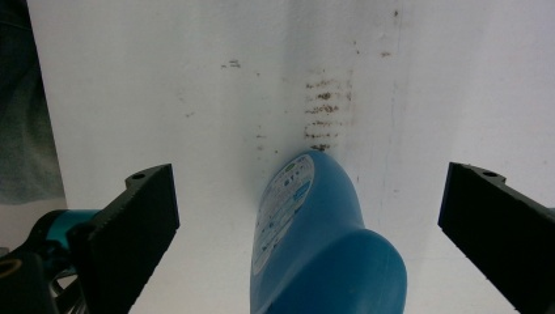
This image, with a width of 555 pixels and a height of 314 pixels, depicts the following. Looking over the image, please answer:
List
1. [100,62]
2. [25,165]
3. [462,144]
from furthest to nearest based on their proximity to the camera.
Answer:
[25,165] → [462,144] → [100,62]

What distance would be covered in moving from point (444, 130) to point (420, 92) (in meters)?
0.042

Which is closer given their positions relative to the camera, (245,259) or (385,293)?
(385,293)

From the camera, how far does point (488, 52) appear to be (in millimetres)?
236

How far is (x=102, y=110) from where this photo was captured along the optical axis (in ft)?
0.809

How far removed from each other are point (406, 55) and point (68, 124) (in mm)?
298

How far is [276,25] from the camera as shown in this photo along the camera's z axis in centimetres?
22.9

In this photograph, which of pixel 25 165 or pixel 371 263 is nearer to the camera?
pixel 371 263

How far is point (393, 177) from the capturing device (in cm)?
26.5

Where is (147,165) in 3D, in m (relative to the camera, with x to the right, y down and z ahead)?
(-0.119, 0.008, 0.261)

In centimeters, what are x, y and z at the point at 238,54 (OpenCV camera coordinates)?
(-3.2, -8.5, 23.5)

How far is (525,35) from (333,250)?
261 mm

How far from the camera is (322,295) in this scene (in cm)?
10.3

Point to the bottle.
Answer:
(327,261)

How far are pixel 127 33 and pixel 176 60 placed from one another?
4.3cm

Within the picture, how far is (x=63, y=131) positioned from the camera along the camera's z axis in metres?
0.251

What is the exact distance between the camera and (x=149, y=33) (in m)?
0.230

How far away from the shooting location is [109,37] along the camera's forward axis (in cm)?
23.1
